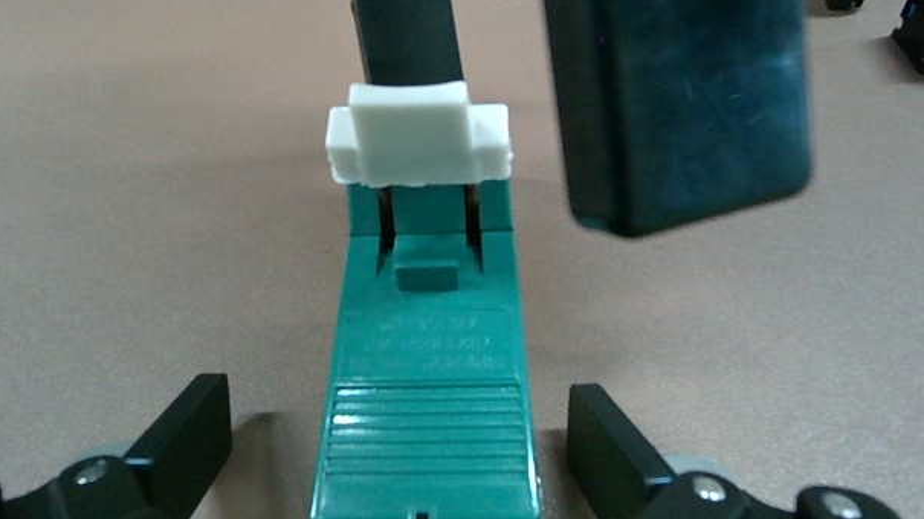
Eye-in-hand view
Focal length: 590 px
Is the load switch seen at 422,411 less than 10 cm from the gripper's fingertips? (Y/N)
Y.
